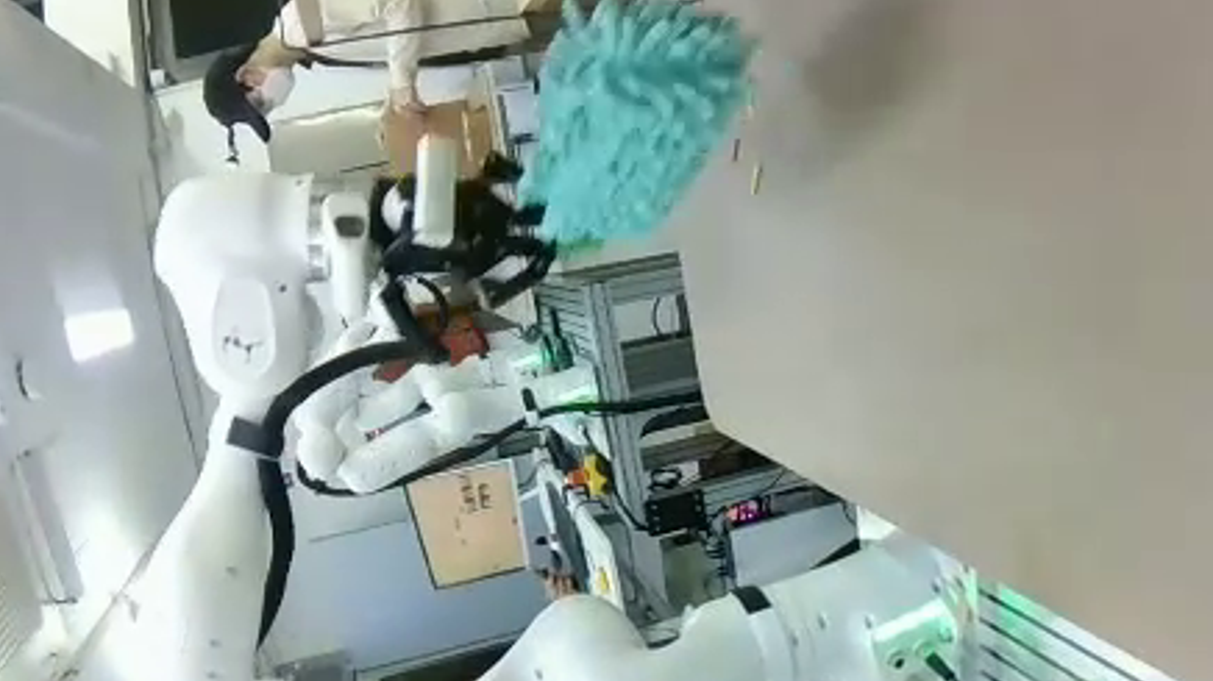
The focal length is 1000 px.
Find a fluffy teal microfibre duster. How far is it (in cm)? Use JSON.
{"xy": [644, 81], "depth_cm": 50.2}
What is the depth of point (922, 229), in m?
0.59
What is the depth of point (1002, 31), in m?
0.46
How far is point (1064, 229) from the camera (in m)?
0.46
